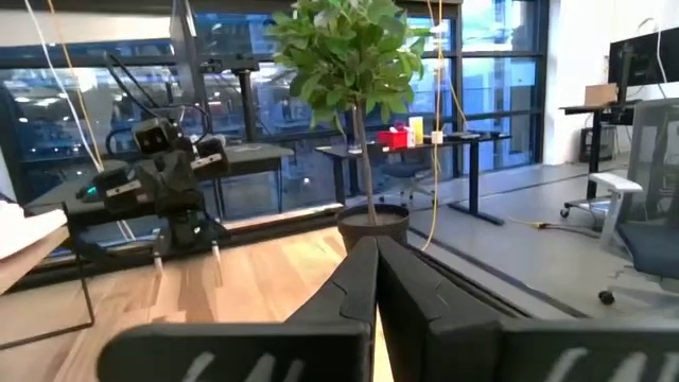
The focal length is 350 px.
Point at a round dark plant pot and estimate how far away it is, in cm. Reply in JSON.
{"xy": [354, 226], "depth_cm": 52.9}
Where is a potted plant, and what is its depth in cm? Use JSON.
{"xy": [343, 38], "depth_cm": 43.2}
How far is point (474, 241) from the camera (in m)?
3.02
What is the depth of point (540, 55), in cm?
502.8
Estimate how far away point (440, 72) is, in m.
4.41
